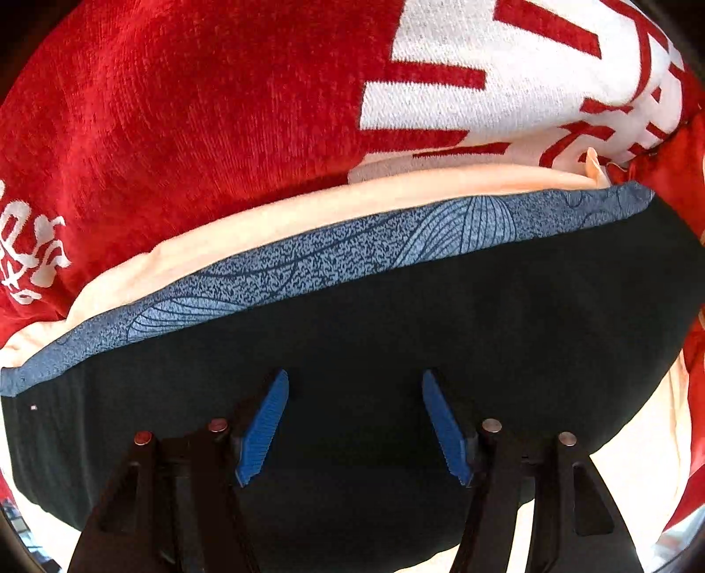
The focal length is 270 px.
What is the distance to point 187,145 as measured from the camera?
8.3cm

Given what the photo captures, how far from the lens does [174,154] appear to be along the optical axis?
0.08 meters

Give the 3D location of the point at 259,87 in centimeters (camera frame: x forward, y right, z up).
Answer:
(7.1, -3.4, 7.7)

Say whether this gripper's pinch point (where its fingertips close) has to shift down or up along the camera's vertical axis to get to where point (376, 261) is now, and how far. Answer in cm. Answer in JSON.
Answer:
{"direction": "up", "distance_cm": 5.5}

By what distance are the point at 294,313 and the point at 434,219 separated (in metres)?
0.09

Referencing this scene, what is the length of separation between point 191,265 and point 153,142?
0.08 meters

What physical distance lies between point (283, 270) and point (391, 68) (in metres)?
0.11

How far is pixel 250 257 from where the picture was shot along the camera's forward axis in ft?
0.46

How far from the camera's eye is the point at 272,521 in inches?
3.85

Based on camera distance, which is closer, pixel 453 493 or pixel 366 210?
pixel 453 493

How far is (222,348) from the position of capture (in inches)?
5.30

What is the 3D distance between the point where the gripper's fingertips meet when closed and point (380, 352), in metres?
0.02

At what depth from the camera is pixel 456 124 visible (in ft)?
0.34

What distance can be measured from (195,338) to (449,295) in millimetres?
145

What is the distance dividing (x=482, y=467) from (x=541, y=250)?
0.15 meters

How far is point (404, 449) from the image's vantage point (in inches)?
4.48

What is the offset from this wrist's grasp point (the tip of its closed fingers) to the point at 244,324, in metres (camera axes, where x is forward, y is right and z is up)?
(0.008, -0.059, 0.022)

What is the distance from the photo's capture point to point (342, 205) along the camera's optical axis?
13.8 centimetres

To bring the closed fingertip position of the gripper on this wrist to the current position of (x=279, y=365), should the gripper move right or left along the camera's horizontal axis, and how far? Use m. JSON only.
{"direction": "left", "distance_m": 0.037}

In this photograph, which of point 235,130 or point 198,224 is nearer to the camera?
point 235,130

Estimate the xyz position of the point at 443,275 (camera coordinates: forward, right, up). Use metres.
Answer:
(0.143, 0.049, 0.013)

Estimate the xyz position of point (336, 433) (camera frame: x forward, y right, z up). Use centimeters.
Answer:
(11.8, -0.8, -6.4)

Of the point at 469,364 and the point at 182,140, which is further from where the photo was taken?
the point at 469,364

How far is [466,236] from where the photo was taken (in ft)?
0.48

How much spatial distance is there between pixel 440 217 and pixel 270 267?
0.325 ft
